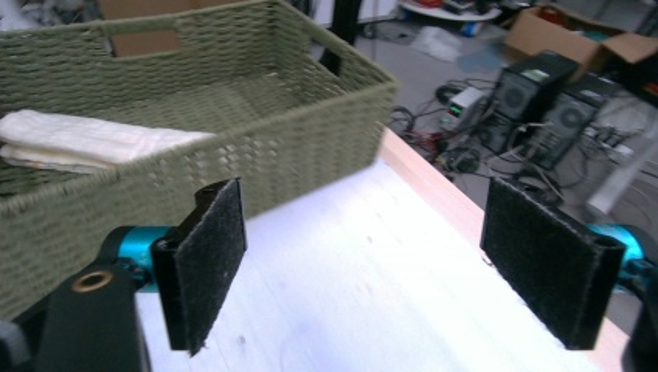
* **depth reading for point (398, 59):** 2.12 m.
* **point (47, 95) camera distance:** 0.39 m.
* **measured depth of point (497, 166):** 1.48 m.
